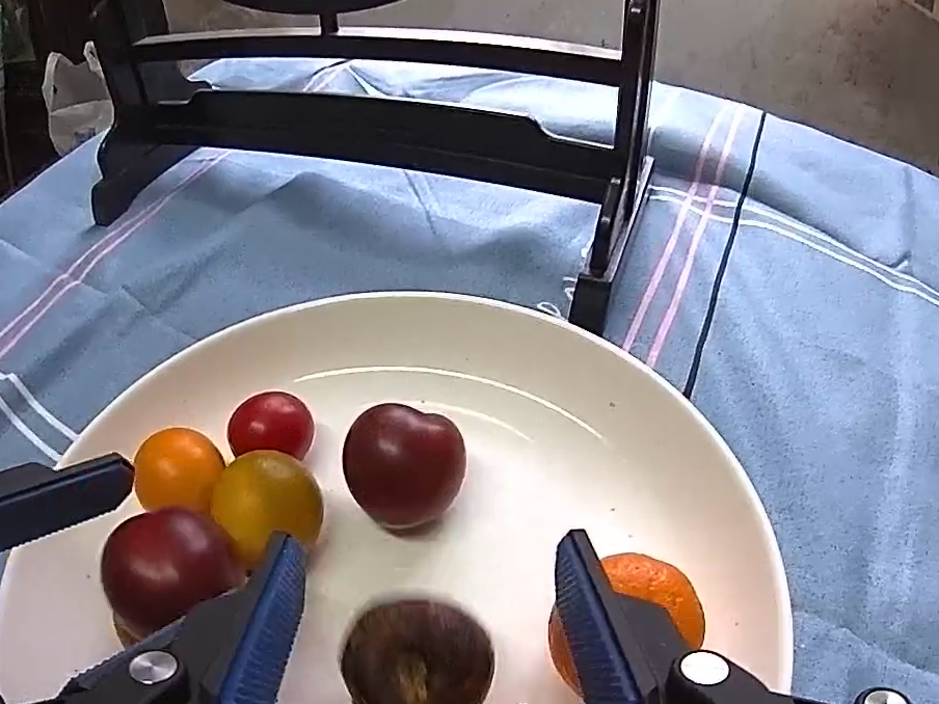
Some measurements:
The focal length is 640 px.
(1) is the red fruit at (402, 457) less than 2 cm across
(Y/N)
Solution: N
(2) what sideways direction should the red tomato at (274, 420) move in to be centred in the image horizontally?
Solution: Right
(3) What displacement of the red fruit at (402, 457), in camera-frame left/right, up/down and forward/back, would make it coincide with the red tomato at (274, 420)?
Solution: 4.7 cm left; 1.0 cm up; 2.3 cm forward
